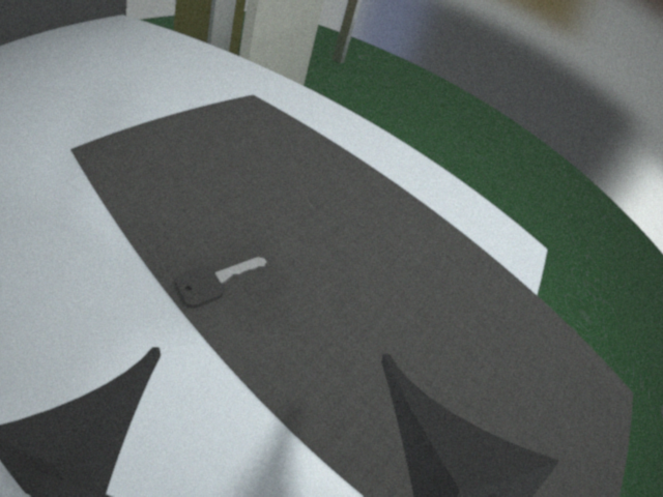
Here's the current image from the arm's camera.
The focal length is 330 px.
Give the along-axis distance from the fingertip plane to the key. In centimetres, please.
6.9 cm
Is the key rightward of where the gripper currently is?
no
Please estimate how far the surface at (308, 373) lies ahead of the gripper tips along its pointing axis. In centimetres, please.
3.5 cm
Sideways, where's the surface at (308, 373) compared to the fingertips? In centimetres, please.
1.7 cm to the right
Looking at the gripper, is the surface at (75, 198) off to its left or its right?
left
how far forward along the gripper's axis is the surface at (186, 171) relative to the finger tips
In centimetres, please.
15.9 cm
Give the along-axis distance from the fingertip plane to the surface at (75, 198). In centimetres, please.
11.0 cm
